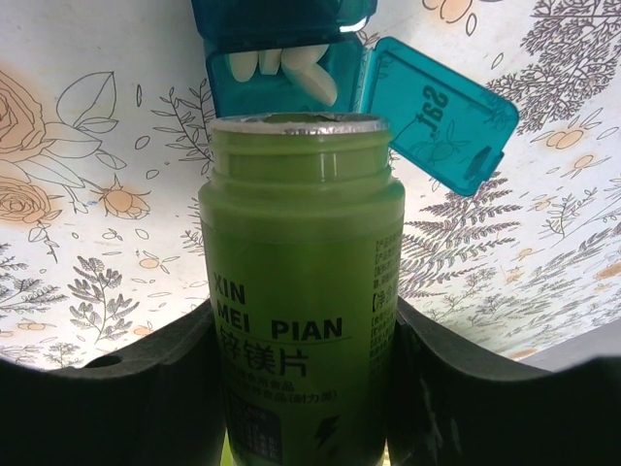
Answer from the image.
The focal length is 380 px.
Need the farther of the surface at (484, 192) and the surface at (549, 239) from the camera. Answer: the surface at (549, 239)
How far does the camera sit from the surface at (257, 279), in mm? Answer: ~78 millimetres
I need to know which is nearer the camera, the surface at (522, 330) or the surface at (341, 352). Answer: the surface at (341, 352)
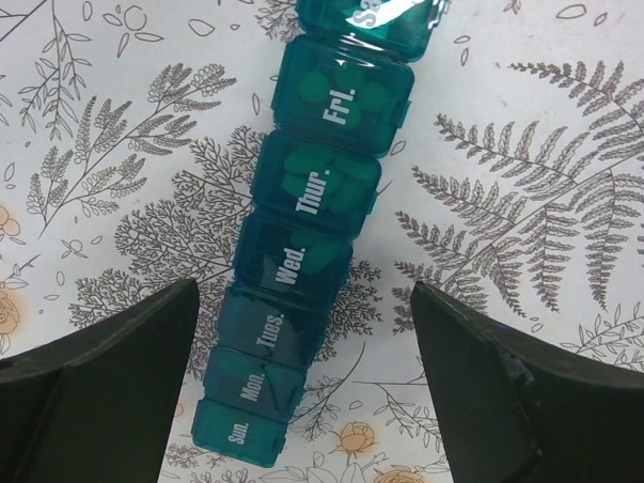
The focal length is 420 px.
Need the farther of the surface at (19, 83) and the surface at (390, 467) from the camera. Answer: the surface at (390, 467)
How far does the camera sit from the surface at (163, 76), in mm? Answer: ~151 millimetres
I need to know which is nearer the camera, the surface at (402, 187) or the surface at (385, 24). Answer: the surface at (385, 24)
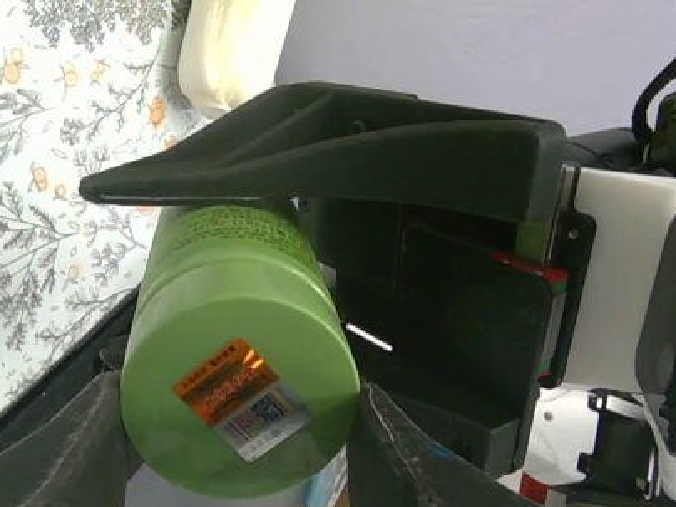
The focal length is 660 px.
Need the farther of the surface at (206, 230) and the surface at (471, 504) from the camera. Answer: the surface at (206, 230)
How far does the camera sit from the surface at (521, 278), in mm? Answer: ~175 millimetres
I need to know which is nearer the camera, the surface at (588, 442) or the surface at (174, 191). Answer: the surface at (174, 191)
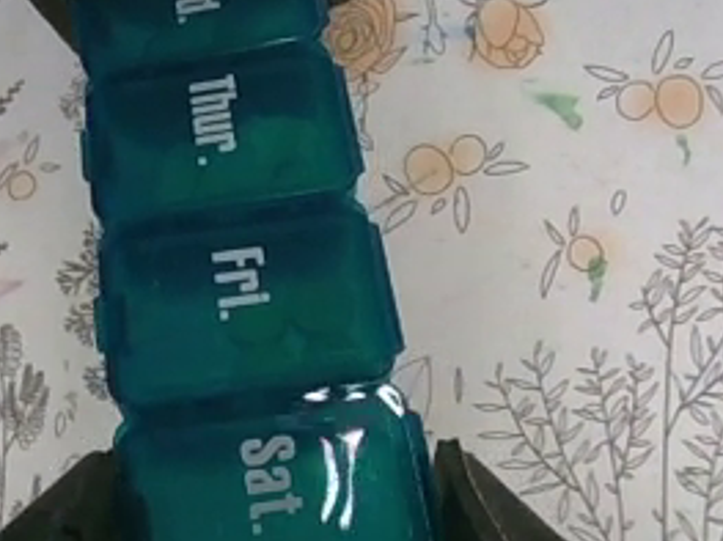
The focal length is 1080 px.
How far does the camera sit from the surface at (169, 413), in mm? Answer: ~140 millimetres
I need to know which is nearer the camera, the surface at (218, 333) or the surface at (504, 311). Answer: the surface at (218, 333)
